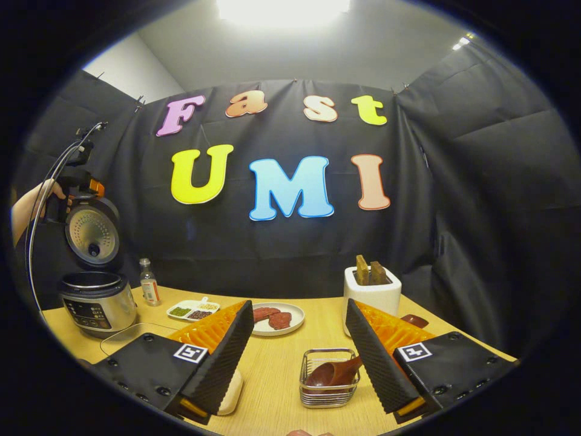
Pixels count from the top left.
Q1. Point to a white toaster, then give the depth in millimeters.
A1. [372, 297], 341 mm

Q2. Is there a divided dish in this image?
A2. Yes

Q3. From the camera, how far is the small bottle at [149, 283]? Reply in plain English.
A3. Approximately 502 mm.

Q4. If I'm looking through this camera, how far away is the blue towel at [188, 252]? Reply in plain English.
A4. I'd need a view that shows the blue towel, and this one doesn't.

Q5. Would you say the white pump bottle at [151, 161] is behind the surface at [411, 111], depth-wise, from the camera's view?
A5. There isn't a white pump bottle in this view.

